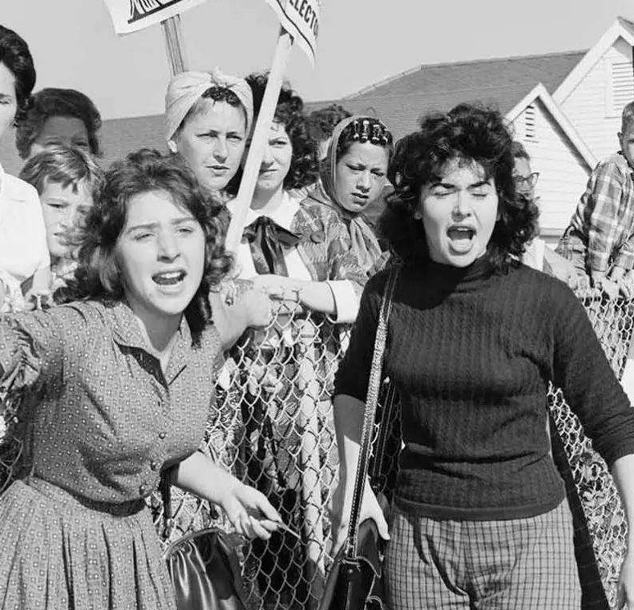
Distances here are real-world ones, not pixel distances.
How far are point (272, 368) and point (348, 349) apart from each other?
454 millimetres

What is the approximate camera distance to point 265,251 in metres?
4.50

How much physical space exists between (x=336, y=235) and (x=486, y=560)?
1862 mm

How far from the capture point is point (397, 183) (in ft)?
11.3

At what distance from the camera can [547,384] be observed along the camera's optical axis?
3.41 metres

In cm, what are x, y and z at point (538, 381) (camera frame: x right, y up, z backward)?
(54, -19, -336)

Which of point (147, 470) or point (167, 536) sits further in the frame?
point (167, 536)

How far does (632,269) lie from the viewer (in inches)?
261

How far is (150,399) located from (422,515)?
2.84 feet

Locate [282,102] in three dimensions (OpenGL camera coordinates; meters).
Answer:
(-0.13, 0.77, -5.22)

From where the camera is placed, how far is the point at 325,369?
14.0ft

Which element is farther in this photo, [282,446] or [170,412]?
[282,446]

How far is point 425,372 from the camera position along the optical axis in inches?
132

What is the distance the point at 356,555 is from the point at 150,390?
34.7 inches

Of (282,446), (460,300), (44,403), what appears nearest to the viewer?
(44,403)

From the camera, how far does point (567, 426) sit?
18.1 ft

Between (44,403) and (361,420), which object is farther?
(361,420)

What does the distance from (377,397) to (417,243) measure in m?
0.40

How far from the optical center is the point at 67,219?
4.51 metres

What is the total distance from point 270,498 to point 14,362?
169cm

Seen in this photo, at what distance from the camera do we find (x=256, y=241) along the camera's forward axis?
14.7ft

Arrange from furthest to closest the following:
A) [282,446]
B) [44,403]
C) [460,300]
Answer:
[282,446], [460,300], [44,403]

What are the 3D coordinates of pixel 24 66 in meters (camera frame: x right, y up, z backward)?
(-0.91, 0.74, -4.24)
